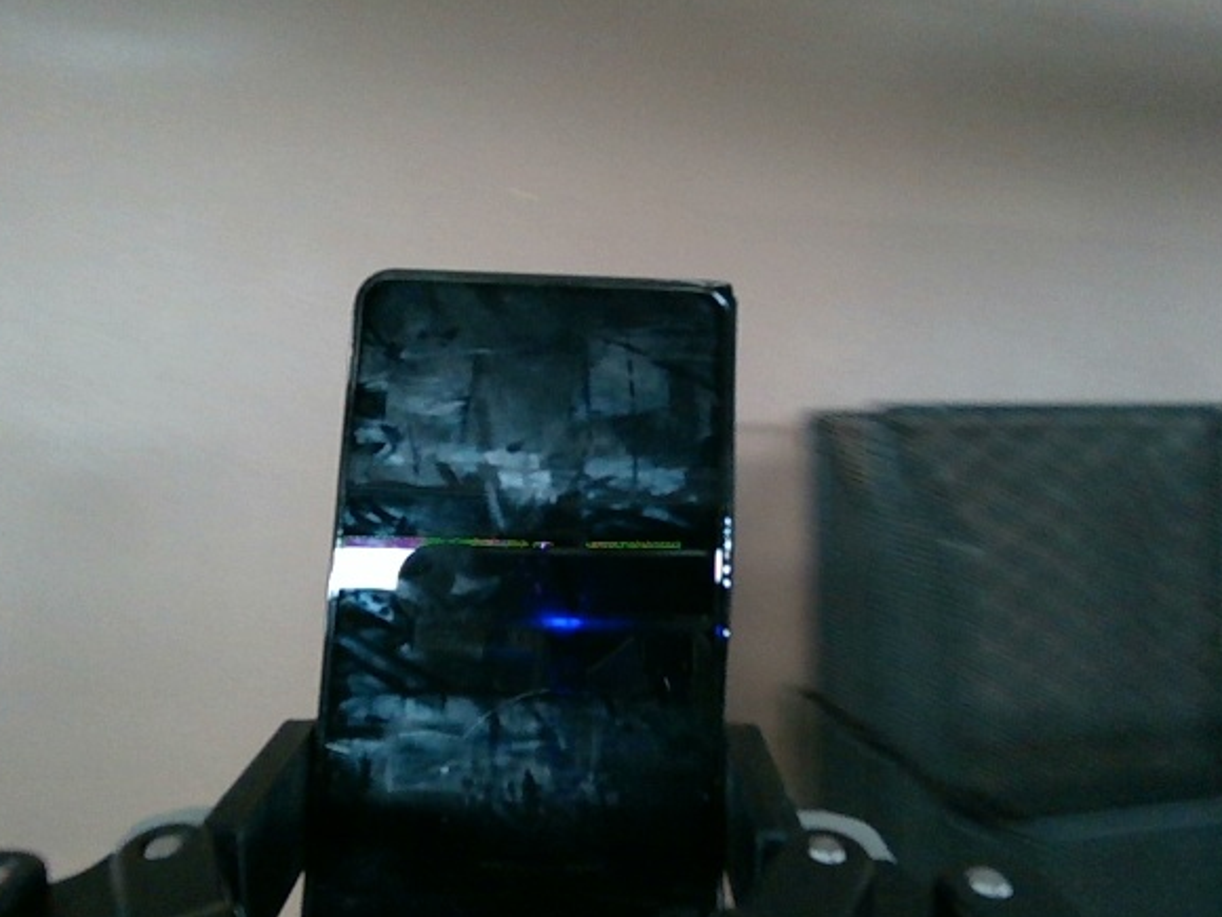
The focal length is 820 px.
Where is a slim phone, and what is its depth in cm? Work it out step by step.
Location: (521, 766)
Edges: (330, 613), (728, 627)
Size in pixels = √((728 - 330)² + (627 - 613)²) = 398 px
True size ≈ 7.2 cm
Distance = focal length × true size / size in pixels = 820 × 7.2 / 398 = 14.8 cm
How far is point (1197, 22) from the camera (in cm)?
43.8
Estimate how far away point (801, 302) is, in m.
0.401
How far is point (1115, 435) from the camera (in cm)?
42.4
